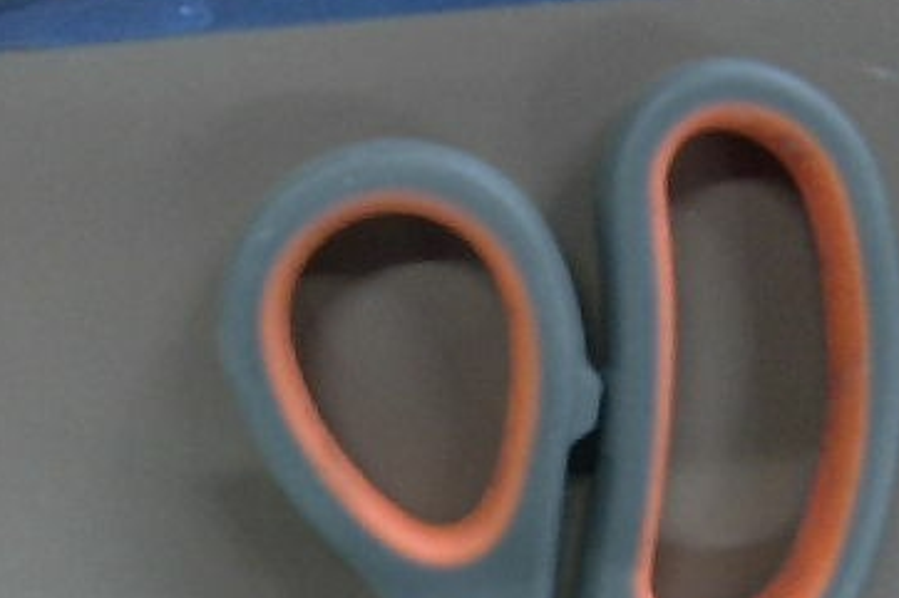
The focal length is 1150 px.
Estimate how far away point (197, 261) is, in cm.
13.7
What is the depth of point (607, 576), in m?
0.140
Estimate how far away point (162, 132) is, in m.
0.134
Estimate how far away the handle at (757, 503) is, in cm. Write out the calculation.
Physical size ≈ 3.6 cm
Edge pixels: (596, 487), (882, 516)
Size in the image = √((882 - 596)² + (516 - 487)²) = 287 px
Depth = focal length · physical size / size in the image = 1150 · 3.6 / 287 = 14.4 cm
